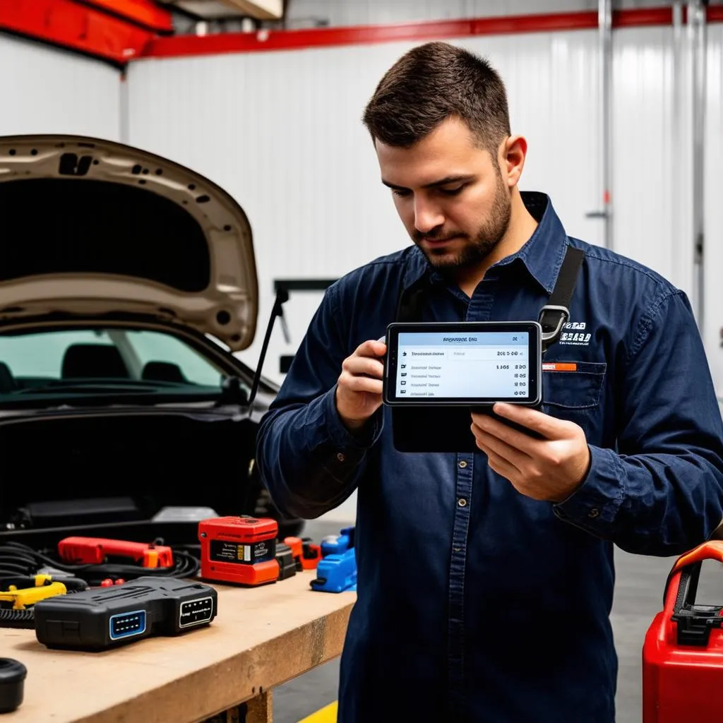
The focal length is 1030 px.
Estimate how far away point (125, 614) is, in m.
1.648
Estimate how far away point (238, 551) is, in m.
2.117
